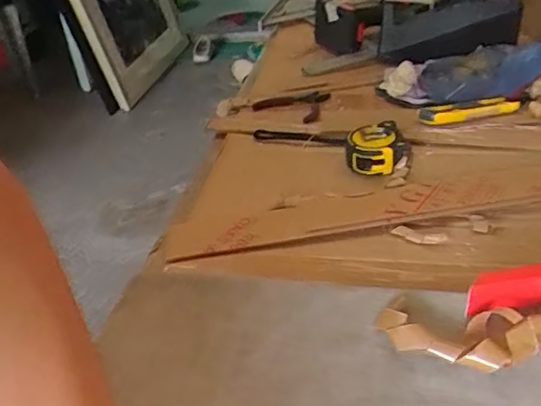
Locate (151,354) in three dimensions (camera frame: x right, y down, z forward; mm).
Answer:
(-92, 117, 427)

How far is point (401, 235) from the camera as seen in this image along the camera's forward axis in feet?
1.749

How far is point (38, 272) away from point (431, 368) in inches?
10.74

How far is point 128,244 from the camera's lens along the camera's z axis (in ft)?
5.927

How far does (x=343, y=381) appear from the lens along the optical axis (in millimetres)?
402

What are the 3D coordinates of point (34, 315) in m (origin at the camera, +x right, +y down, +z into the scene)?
(-0.124, 0.059, 0.292)

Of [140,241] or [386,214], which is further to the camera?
[140,241]

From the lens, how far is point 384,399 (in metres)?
0.386

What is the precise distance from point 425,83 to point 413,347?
47.1cm

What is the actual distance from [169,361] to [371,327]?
15.7 centimetres

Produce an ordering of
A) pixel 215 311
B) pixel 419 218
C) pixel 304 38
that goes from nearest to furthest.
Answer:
pixel 215 311 < pixel 419 218 < pixel 304 38

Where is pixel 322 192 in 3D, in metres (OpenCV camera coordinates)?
(0.056, -0.011, 0.592)

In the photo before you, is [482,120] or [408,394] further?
[482,120]

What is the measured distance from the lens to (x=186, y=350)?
0.430m

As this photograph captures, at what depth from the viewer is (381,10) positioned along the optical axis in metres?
0.974

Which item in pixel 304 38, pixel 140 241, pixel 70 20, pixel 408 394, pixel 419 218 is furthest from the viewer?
pixel 70 20

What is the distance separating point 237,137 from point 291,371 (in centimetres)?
37.0

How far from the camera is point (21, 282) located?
0.290 metres

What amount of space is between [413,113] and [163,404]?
0.493 metres

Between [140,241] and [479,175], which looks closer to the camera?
[479,175]

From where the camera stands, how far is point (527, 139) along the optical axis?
652 mm

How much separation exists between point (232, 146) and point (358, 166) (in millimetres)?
173

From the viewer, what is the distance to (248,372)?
0.415m
